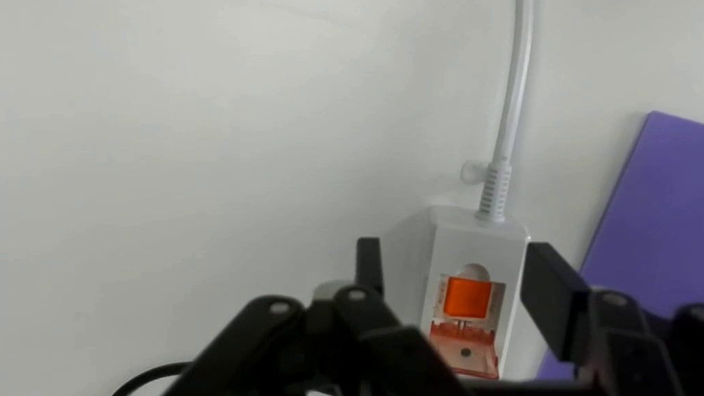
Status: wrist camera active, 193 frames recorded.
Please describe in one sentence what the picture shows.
The picture shows black gripper fingers above a white surface, near a white device with an orange part and an attached white cable, with a flat purple object at the right.
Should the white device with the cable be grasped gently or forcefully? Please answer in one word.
Gently
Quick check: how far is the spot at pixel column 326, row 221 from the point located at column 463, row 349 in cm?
Somewhere around 10.3 cm.
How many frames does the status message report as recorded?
193 frames
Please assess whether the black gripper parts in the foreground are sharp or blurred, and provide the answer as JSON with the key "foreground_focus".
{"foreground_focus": "blurred"}
